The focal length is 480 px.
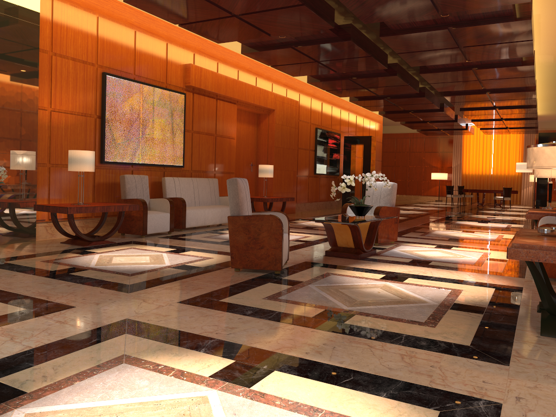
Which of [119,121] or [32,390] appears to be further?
[119,121]

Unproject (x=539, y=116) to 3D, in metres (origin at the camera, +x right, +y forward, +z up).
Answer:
(12.04, 22.16, 3.35)

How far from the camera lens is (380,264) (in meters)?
5.65

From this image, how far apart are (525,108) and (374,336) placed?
13.7 m

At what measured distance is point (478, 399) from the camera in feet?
7.10

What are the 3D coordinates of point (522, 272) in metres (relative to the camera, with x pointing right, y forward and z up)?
(2.72, 5.35, -0.93)

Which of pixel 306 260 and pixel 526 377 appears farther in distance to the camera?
pixel 306 260

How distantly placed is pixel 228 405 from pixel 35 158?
574 centimetres

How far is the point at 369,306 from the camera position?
372cm

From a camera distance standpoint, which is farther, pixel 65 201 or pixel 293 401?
pixel 65 201

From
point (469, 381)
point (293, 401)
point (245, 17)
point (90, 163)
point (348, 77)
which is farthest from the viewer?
point (348, 77)

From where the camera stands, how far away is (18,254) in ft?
18.4

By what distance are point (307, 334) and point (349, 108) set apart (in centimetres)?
1526

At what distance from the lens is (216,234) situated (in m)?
8.13

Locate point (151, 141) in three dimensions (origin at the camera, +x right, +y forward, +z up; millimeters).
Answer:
(-2269, 8611, 846)

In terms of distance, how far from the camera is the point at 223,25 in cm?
735

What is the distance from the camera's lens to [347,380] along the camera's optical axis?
2.33 m

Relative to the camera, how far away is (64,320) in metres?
3.15

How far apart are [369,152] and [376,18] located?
9.58m

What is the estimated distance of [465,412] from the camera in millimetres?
2042

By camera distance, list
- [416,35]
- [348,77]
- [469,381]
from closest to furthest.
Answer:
1. [469,381]
2. [416,35]
3. [348,77]

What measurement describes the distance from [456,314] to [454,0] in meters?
4.24

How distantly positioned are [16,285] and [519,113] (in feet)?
50.9
